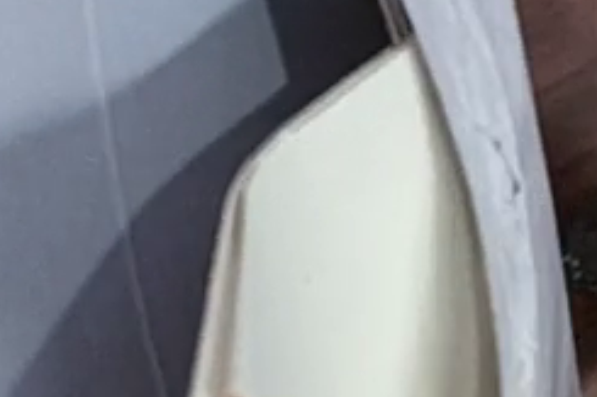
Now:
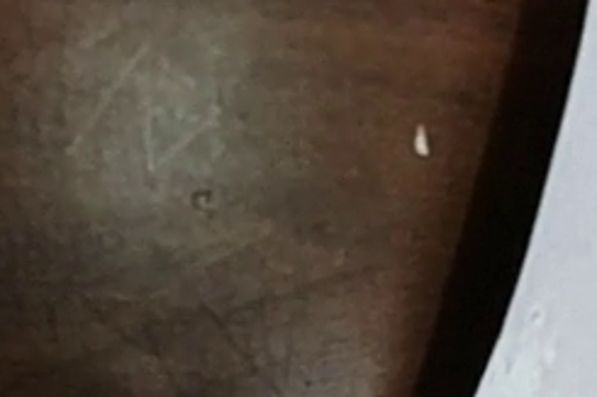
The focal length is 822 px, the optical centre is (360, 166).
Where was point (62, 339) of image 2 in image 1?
out of view
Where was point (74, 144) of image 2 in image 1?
out of view
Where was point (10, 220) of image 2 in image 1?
out of view
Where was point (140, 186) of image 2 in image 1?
out of view
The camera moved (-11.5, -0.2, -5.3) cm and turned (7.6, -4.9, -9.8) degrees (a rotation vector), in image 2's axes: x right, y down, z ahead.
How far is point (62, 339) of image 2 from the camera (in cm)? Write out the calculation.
In image 1: out of view, so can't triangulate
Estimated depth ≈ 10.6 cm
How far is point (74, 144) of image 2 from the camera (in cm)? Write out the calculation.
In image 1: out of view, so can't triangulate
Estimated depth ≈ 10.8 cm
